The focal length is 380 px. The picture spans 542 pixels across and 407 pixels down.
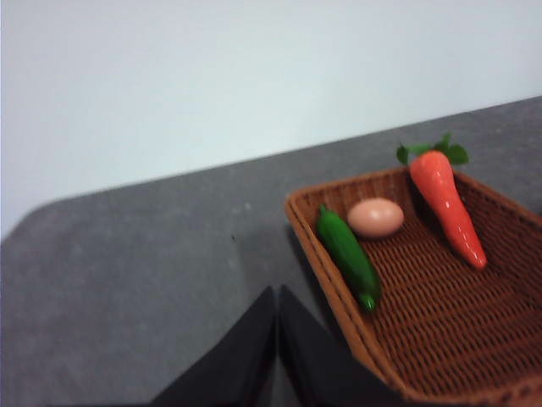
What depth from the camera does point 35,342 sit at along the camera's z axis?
0.380 metres

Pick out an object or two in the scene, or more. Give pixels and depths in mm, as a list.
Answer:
- tan egg (376, 217): 402 mm
- green cucumber (347, 254): 360 mm
- red-orange carrot (446, 205): 389 mm
- dark-brown wicker basket (448, 338): 294 mm

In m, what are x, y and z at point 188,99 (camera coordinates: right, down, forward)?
(-0.159, -0.187, 0.691)

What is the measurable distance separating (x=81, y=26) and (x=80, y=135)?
7.00 inches

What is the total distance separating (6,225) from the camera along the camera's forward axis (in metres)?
0.721

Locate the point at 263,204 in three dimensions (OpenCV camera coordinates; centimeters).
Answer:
(-2.0, 0.1, 57.5)

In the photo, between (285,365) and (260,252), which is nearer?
(285,365)

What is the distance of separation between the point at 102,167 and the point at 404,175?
1.771 ft

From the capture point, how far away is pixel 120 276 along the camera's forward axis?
18.16 inches

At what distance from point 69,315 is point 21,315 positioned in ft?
0.199

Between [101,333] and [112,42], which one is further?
[112,42]

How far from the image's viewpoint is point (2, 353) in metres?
0.373

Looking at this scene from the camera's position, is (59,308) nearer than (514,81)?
Yes

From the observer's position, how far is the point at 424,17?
714 millimetres

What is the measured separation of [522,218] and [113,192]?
25.29 inches

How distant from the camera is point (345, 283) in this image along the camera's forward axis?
0.341 metres

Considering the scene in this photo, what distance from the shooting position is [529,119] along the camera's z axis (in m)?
0.720

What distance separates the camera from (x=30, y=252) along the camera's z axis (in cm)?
55.3
